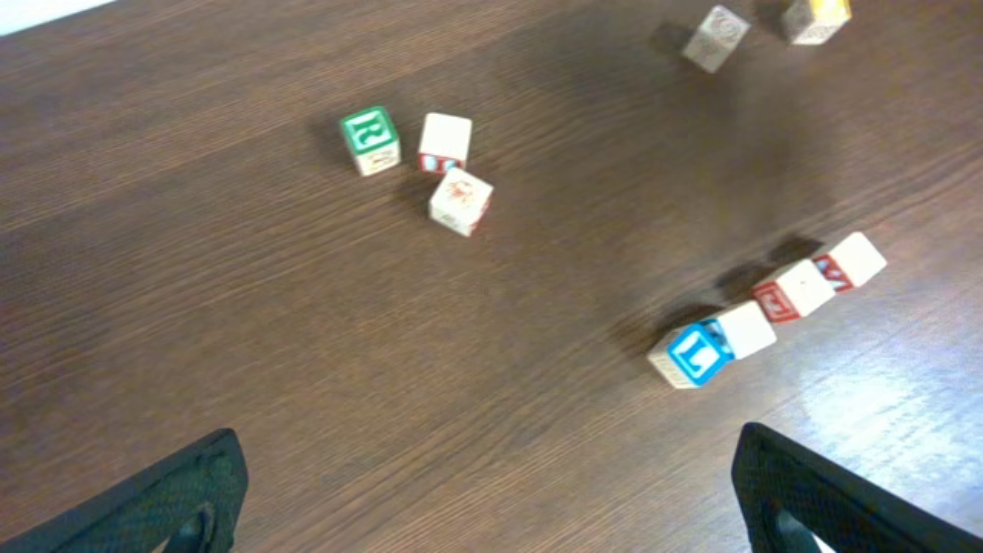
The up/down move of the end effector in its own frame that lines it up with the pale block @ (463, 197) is 2.4 cm down.
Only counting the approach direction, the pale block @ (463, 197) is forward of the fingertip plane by 24.3 cm.
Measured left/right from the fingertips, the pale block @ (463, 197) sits 1.9 cm left.
